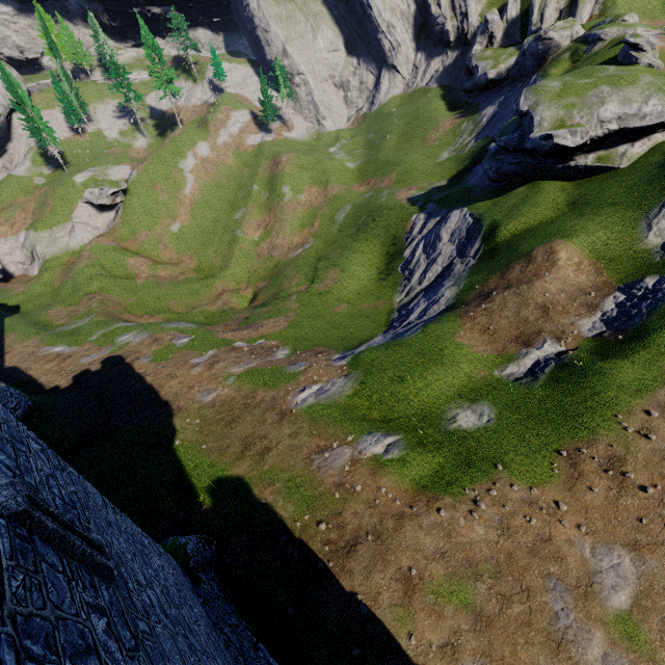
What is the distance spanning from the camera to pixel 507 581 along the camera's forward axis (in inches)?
472

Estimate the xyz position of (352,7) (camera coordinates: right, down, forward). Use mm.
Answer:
(4041, -64758, 66312)

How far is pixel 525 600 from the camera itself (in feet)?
37.8

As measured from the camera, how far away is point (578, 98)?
1061 inches

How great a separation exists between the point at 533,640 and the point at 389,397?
12.5 m

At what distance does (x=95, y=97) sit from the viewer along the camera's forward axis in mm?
70438

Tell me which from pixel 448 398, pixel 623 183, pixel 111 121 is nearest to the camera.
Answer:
pixel 448 398

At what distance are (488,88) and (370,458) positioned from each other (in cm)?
6277

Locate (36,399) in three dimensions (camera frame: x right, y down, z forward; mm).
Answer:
(-22199, 5033, 24969)

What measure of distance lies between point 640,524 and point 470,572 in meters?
6.61

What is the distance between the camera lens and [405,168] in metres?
52.5

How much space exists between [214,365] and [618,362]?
88.9 feet

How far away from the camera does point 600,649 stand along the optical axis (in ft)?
33.9

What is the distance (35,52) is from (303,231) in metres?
76.6

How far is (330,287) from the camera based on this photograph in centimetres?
4075

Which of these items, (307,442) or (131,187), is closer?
(307,442)

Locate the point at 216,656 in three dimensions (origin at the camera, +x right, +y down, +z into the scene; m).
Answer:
(-2.88, 8.04, 8.26)

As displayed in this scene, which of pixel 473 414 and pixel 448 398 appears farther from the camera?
pixel 448 398

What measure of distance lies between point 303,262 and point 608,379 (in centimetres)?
3828

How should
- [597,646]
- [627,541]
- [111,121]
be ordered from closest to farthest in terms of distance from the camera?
[597,646] → [627,541] → [111,121]

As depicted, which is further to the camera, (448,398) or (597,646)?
(448,398)

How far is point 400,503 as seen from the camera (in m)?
14.9

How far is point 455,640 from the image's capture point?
11.0 metres
